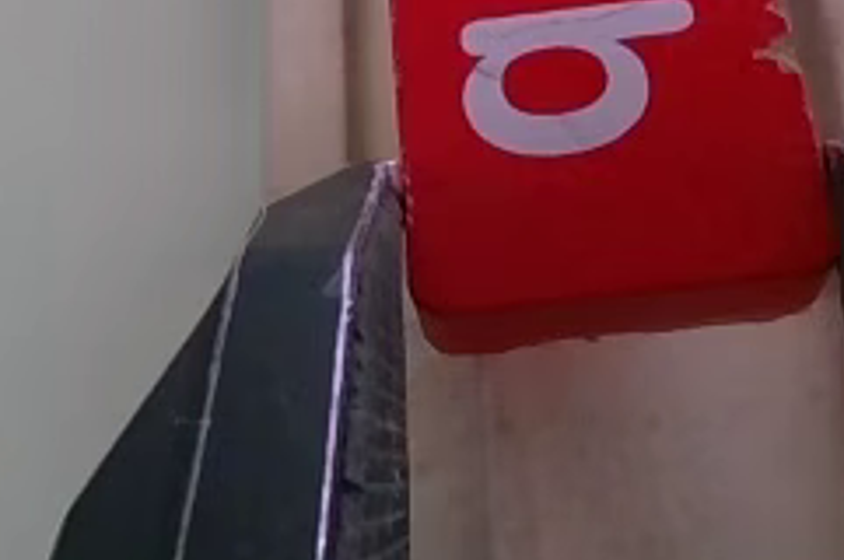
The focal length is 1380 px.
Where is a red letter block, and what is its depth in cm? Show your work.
Location: (600, 110)
Edge pixels: (403, 163), (809, 113)
Size in the image = √((809 - 403)² + (163 - 113)²) = 409 px
Actual size ≈ 3.0 cm
Distance from the camera = focal length × actual size / size in the image = 1380 × 3.0 / 409 = 10.1 cm
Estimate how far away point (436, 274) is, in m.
0.097
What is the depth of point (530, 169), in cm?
10.0
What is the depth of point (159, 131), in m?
0.128
